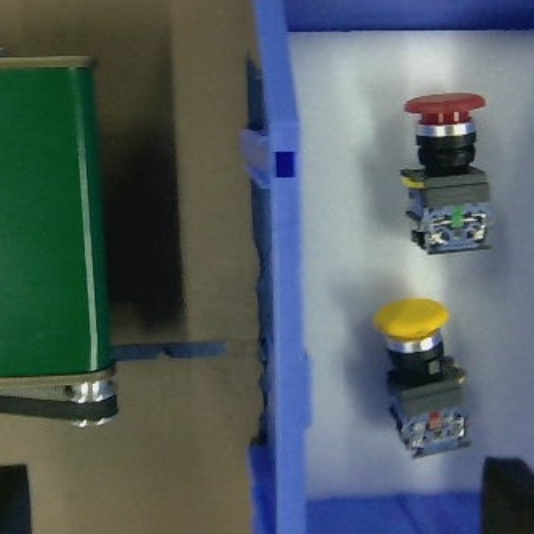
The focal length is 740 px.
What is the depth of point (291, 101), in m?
0.290
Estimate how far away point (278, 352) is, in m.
0.298
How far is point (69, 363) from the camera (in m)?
0.366
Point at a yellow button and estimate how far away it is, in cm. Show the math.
Location: (408, 320)
Opposite edges: (373, 320), (446, 320)
Size in the image = 446 - 373 = 73 px
Physical size ≈ 3.7 cm
Depth = focal length · physical size / size in the image = 740 · 3.7 / 73 = 37.5 cm
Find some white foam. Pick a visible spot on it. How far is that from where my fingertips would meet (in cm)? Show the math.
Where the fingertips would meet: at (251, 477), depth ≈ 16.0 cm
White foam: at (510, 296), depth ≈ 40.9 cm
Forward = object depth - fingertip depth = 40.9 - 16.0 = 24.9 cm
Right of the fingertips ≈ 16.1 cm
Down from the fingertips ≈ -1.0 cm
Total distance = √(forward² + right² + down²) = √(24.9² + 16.1² + (-1.0)²) = 29.7 cm
